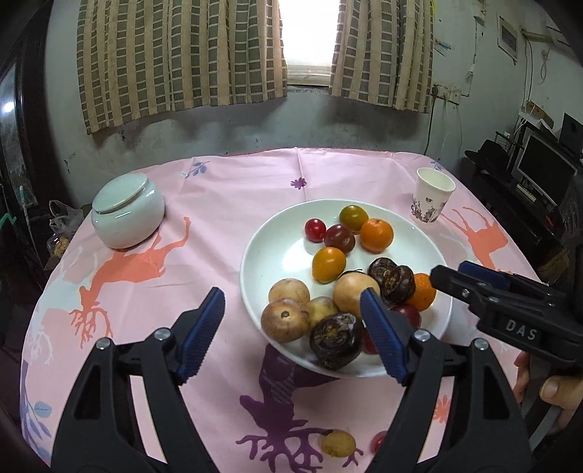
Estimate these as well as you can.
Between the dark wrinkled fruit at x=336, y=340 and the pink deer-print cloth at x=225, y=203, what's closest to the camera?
Should be the dark wrinkled fruit.
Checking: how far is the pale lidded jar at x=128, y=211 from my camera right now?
Close to 26.5 centimetres.
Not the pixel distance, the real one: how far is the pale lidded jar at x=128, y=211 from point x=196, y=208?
Best guess: 12.1 centimetres.
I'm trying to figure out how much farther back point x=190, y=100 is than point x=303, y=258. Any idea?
I'd say 36.1 centimetres.
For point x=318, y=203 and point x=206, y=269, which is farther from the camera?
Point x=318, y=203 is more distant.
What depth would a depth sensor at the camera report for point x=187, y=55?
It's roughly 53.4 centimetres from the lens.
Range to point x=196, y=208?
About 35.6 centimetres.
